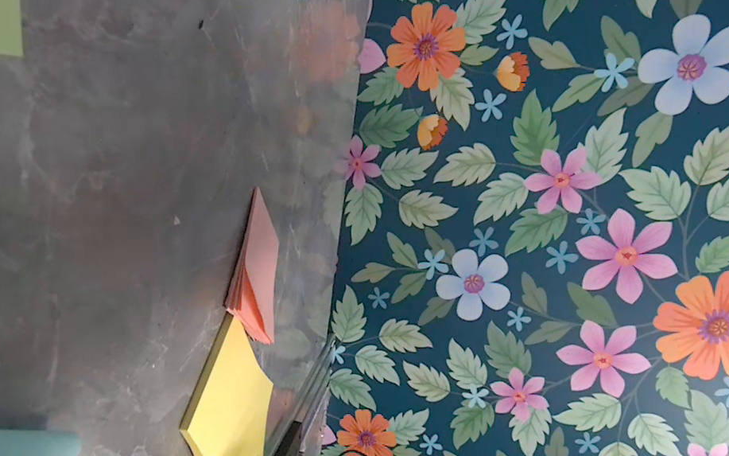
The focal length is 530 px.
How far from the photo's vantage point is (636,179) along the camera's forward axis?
71.5cm

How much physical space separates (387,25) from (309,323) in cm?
36.3

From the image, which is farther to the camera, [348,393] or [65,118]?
[348,393]

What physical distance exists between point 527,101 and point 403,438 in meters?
0.47

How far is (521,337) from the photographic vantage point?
0.76m

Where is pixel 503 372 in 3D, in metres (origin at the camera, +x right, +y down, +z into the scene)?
(0.186, 0.192, 0.775)

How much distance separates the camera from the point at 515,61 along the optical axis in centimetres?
70.7

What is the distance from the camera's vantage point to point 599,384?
761mm

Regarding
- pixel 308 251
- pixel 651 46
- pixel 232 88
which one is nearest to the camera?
pixel 232 88

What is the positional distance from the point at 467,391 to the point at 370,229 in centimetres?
26.0

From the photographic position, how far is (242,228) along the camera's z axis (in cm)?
31.4

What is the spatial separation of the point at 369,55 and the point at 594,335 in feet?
1.45

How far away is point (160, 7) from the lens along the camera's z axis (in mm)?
194

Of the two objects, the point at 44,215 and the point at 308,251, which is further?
the point at 308,251

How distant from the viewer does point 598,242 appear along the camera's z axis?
73.2 centimetres

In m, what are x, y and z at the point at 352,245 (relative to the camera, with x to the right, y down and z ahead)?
(-0.023, 0.026, 0.768)

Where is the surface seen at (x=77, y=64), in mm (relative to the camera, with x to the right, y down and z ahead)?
(-84, -45, 150)

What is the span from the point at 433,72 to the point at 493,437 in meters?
0.48

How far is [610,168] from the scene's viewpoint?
2.350ft

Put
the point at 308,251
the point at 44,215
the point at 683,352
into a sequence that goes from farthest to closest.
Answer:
the point at 683,352 → the point at 308,251 → the point at 44,215

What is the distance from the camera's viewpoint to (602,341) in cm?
75.2

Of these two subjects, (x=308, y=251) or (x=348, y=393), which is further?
(x=348, y=393)

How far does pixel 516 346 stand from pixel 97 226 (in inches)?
26.91
